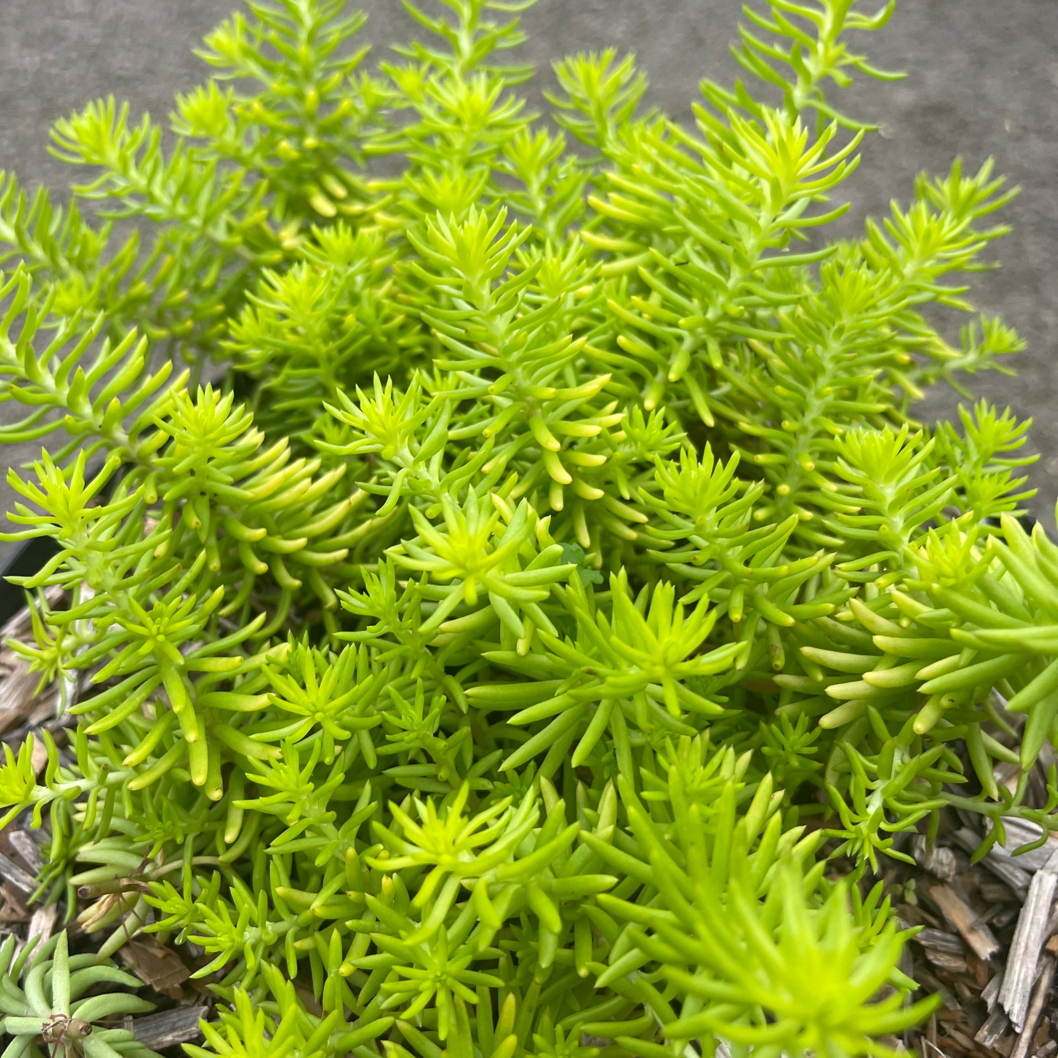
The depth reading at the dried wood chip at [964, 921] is thirty centimetres.
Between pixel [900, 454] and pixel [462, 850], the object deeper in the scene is pixel [900, 454].
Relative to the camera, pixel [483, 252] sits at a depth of twenty-eight centimetres.
